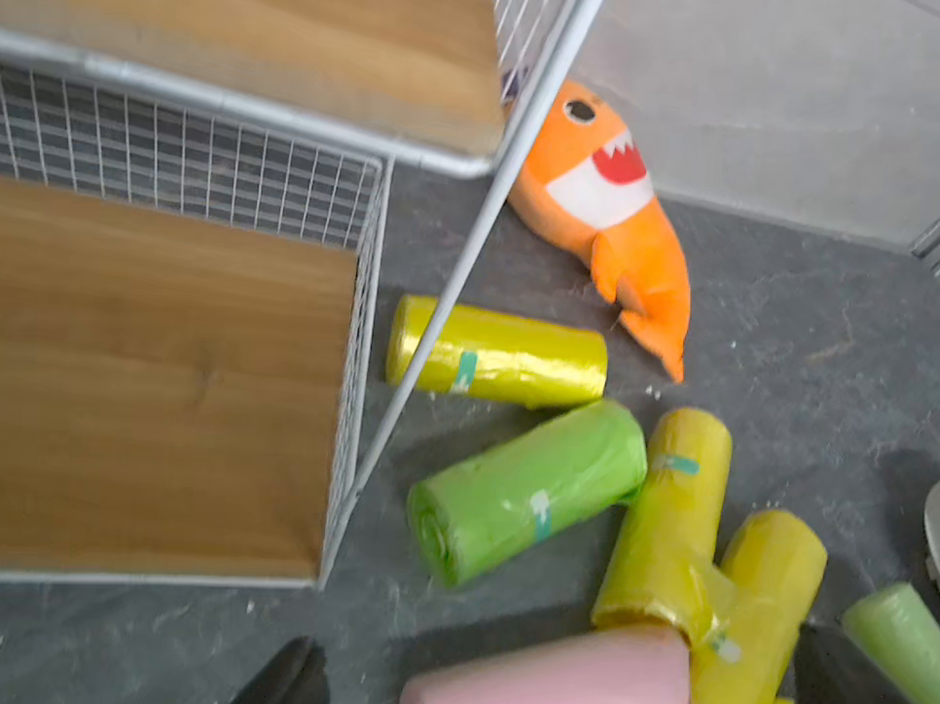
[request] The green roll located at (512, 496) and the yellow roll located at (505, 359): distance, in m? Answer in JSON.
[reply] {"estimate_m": 0.085}
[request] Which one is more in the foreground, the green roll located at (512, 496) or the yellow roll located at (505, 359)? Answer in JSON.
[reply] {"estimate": "green roll"}
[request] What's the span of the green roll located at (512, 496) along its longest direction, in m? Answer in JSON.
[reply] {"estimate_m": 0.134}
